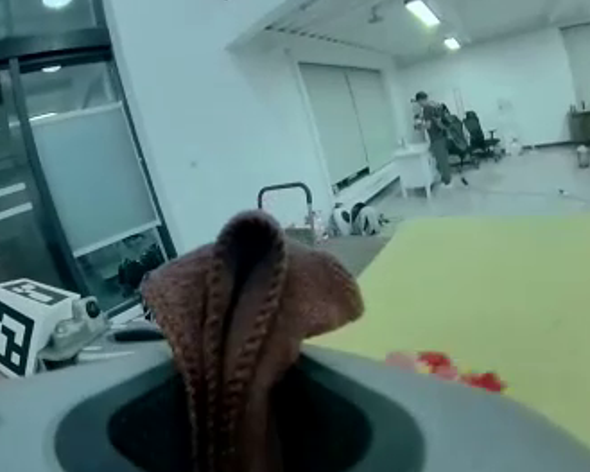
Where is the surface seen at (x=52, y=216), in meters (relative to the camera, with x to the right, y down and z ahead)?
(-1.921, -0.117, 1.652)

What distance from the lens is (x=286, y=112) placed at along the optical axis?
3.168 meters

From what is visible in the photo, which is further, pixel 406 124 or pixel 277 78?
pixel 406 124

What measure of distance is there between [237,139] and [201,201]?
0.792m

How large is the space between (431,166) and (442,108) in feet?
3.173

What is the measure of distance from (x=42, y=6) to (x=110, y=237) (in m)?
2.384

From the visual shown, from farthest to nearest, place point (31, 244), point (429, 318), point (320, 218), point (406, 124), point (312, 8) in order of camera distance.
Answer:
point (406, 124), point (320, 218), point (312, 8), point (31, 244), point (429, 318)

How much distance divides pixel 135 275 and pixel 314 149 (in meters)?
2.714

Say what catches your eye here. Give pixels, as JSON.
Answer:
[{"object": "cloth", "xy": [237, 334]}]

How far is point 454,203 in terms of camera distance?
12.064ft

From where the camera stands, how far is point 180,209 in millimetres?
2259

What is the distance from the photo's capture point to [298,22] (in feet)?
9.127

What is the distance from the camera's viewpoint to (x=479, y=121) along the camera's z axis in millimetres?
5019

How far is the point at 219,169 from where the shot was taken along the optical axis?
2.525 m

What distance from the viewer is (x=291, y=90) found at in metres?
3.229

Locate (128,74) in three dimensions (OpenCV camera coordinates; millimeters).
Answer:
(-1385, -1371, 1783)

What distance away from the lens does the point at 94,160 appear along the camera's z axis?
1914 mm

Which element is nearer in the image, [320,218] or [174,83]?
[174,83]
